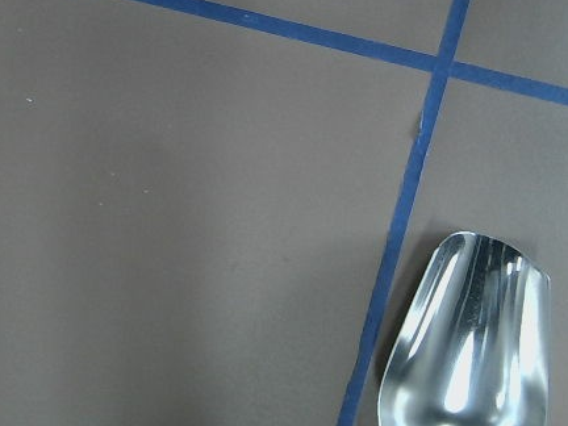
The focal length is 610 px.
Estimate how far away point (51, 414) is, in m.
0.390
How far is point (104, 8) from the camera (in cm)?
37.0
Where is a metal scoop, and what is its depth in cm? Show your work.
Pixel: (464, 384)
Endpoints: (390, 360), (546, 361)
Size in pixels = sqrt((546 - 390)**2 + (361 - 360)**2) = 156 px
Actual size ~ 9.4 cm
Depth = focal length * actual size / size in pixels = 610 * 9.4 / 156 = 36.8 cm
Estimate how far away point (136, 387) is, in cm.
38.8
